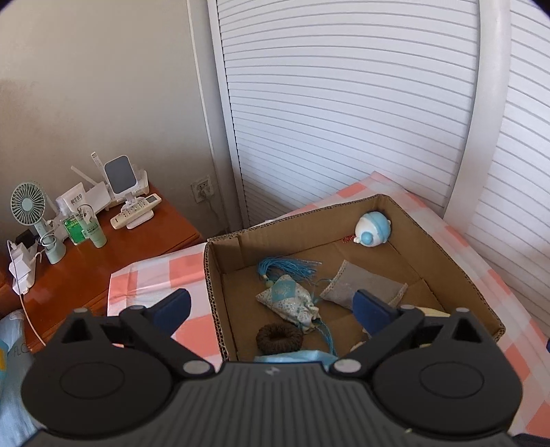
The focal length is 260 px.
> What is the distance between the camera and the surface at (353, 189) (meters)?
The camera is 0.497m from the surface at (353, 189).
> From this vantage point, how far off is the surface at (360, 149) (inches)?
Its depth is about 20.6in.
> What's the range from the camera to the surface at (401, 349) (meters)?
It's 0.070m away.
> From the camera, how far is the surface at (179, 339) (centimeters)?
Somewhere near 27.0cm.
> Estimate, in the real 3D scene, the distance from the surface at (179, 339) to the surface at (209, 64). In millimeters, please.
813mm or so.
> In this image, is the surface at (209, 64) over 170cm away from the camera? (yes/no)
no
